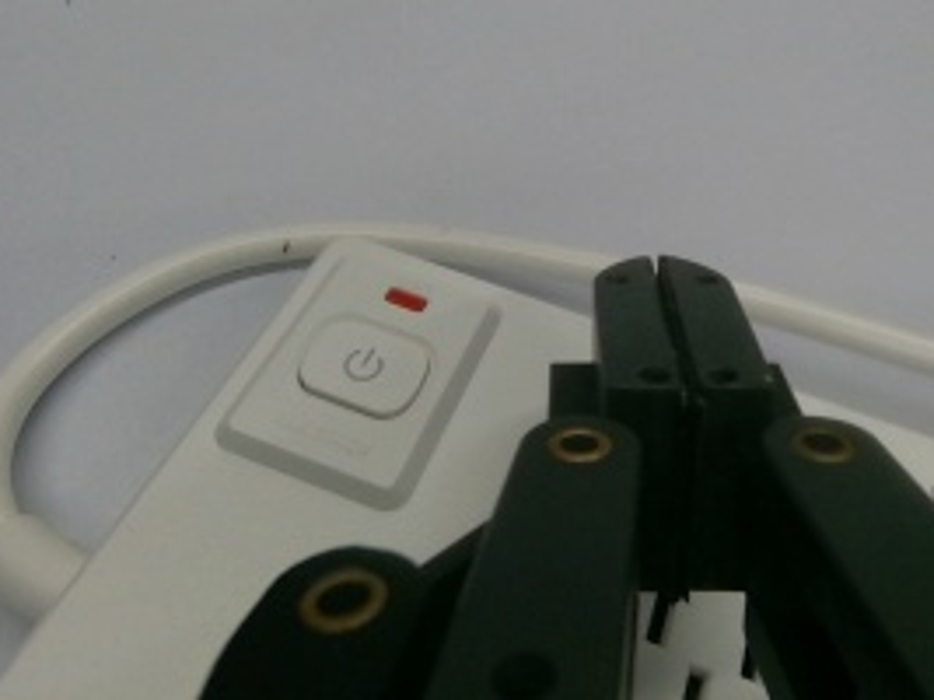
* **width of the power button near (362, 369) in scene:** 0.7 in
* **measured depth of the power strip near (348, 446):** 4.2 in
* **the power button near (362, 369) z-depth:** 4.5 in
